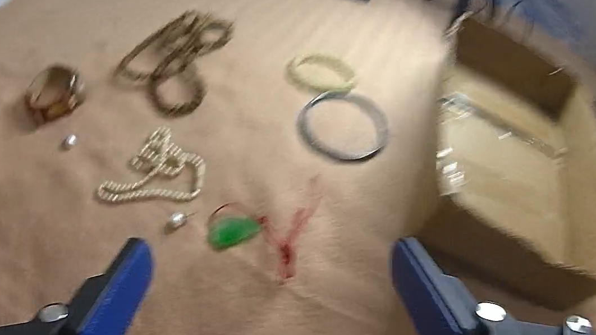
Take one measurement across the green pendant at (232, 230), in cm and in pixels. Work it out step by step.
True size ≈ 3.3 cm
Edges: (208, 239), (258, 222)
Size in pixels = √((258 − 208)² + (239 − 222)²) = 53 px
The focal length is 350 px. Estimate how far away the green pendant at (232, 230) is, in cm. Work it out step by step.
Depth = focal length × true size ÷ size in pixels = 350 × 3.3 ÷ 53 = 21.8 cm
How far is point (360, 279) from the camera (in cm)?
19.7
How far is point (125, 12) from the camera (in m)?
0.367
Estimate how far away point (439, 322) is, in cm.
7.1
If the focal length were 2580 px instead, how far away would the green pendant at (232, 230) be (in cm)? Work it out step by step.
Depth = focal length × true size ÷ size in pixels = 2580 × 3.3 ÷ 53 = 160.6 cm
